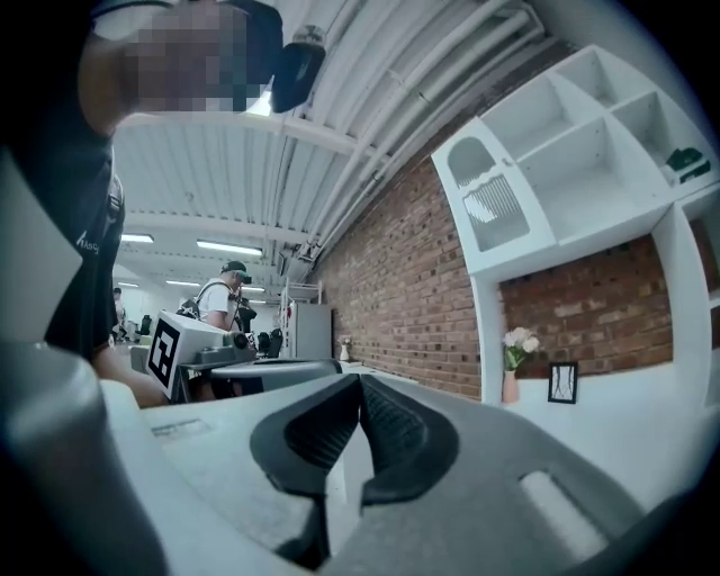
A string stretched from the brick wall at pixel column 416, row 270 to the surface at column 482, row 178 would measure 768 mm.
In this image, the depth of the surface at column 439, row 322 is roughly 1003 mm.
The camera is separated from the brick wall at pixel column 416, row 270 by 1210 mm.
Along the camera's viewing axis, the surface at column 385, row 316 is 1492 mm out.
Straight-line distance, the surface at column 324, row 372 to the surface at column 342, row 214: 2228 mm.
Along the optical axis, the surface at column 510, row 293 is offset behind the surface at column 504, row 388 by 133 mm.
